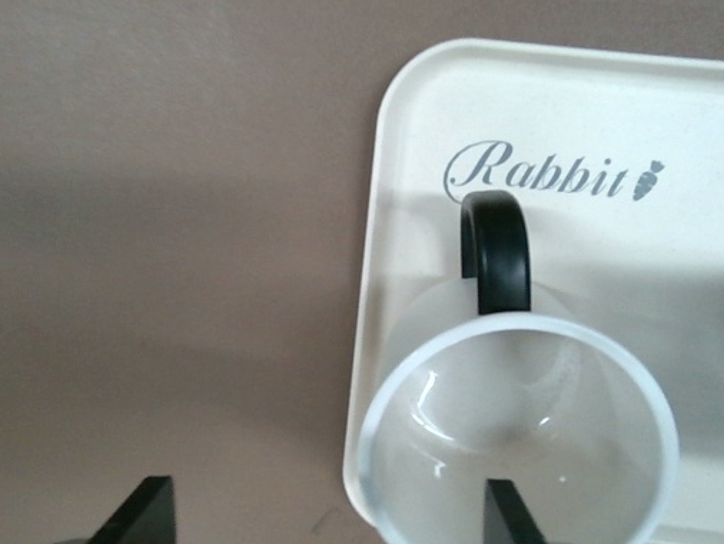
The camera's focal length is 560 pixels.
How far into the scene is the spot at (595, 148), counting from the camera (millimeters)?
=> 225 millimeters
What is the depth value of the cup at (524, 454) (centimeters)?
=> 23.9 centimeters
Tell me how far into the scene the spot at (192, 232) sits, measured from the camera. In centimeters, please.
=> 25.0 centimeters
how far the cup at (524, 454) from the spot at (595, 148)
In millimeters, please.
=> 133 millimeters
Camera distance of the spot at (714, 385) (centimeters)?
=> 23.9 centimeters
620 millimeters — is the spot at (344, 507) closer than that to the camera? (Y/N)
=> Y
